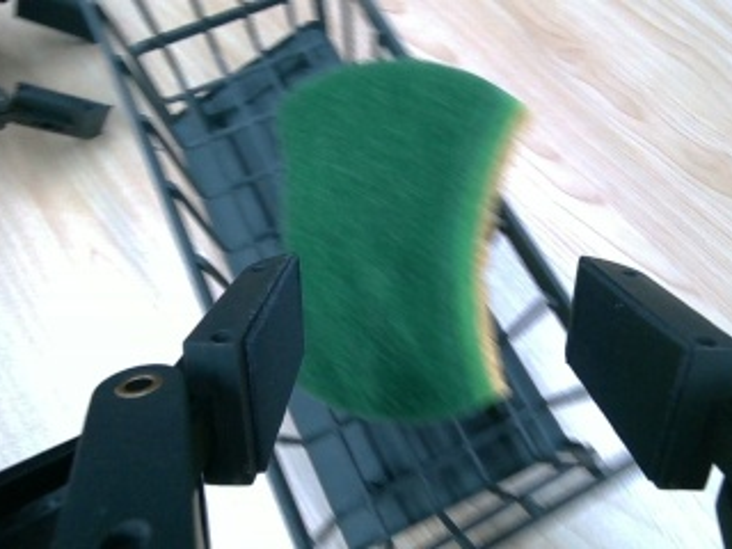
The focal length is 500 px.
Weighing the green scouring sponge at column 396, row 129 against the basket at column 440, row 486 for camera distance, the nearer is the green scouring sponge.
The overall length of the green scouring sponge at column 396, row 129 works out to 10 centimetres.
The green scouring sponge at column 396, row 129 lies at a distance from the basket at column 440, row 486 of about 13 centimetres.
